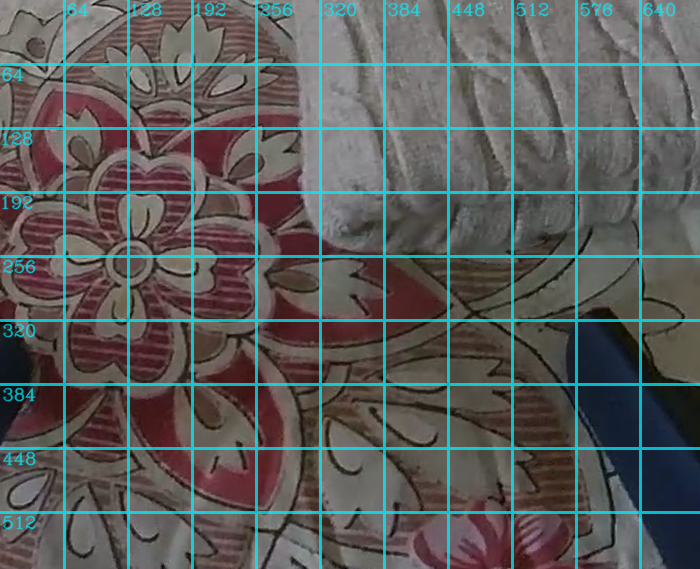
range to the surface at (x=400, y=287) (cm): 11.7
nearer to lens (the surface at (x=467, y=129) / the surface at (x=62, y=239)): surface at (x=467, y=129)
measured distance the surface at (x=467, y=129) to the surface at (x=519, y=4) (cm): 2.5
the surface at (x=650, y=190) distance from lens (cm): 11.3
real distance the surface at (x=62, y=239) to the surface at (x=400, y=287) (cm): 6.5
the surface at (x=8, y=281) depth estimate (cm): 11.3
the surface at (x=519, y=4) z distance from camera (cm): 9.9
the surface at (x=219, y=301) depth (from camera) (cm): 11.3
